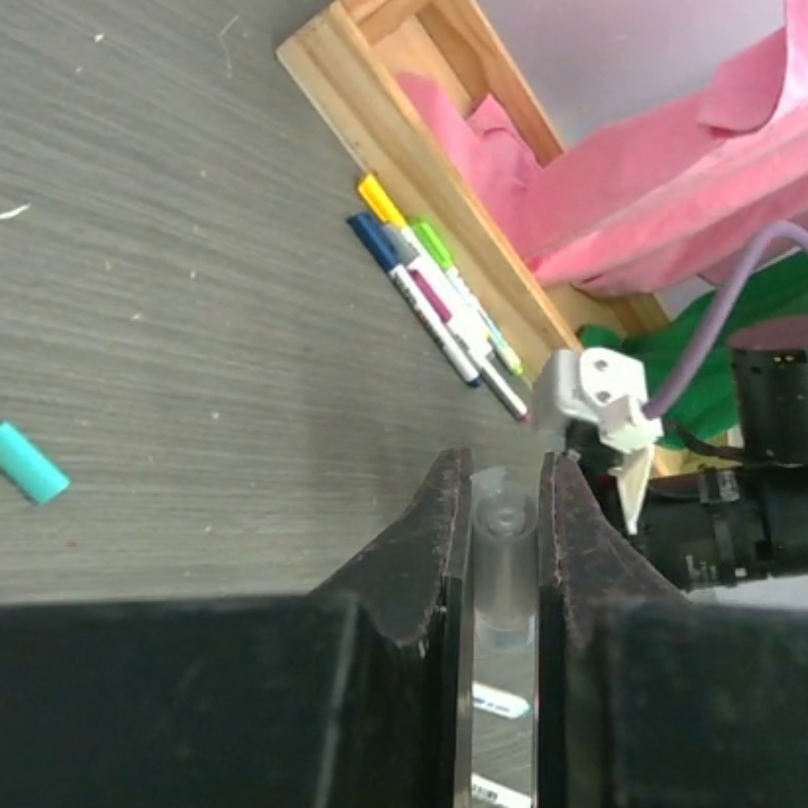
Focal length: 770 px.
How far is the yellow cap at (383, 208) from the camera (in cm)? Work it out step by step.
True size ≈ 3.7 cm
Opposite edges: (362, 179), (397, 227)
Size in the image = √((397 − 362)² + (227 − 179)²) = 59 px
Distance from the camera = focal length × true size / size in the image = 770 × 3.7 / 59 = 48.3 cm
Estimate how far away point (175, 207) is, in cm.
37.0
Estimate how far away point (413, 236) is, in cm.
52.0
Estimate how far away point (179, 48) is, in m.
0.41
